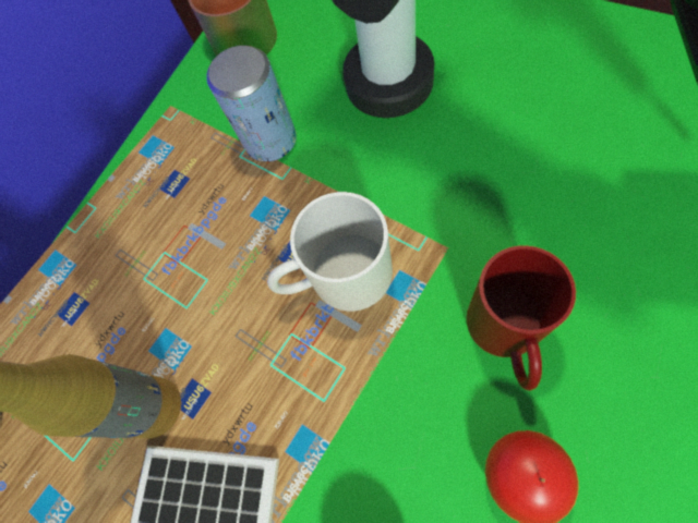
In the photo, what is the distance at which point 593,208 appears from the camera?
1.646 feet

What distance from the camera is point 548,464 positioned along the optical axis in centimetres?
36.5

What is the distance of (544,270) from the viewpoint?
405 millimetres

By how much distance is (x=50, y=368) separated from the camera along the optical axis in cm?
33.3

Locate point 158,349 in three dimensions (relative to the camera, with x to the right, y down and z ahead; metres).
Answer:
(-0.203, 0.094, 0.508)

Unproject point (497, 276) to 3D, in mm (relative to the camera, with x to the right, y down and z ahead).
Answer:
(139, 14, 444)

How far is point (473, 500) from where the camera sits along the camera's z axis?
420 millimetres

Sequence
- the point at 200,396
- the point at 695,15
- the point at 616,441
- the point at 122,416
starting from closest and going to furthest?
the point at 695,15
the point at 122,416
the point at 616,441
the point at 200,396

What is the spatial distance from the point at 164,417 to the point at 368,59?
428 millimetres

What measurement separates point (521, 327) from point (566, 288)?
0.307 ft

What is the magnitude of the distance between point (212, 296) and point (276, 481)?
7.92 inches

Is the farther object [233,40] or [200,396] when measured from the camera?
[233,40]

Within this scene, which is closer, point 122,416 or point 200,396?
point 122,416

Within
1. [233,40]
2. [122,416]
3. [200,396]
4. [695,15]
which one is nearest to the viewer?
[695,15]

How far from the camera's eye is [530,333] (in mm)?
361

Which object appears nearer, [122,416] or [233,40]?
[122,416]

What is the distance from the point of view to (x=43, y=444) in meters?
0.487

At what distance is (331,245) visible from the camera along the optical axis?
1.708 feet

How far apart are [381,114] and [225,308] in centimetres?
29.0

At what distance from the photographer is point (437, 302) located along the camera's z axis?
1.599ft

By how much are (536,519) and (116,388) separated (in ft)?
1.123

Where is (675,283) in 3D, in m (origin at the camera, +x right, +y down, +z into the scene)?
(0.319, 0.022, 0.463)

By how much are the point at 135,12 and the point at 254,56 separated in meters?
0.663
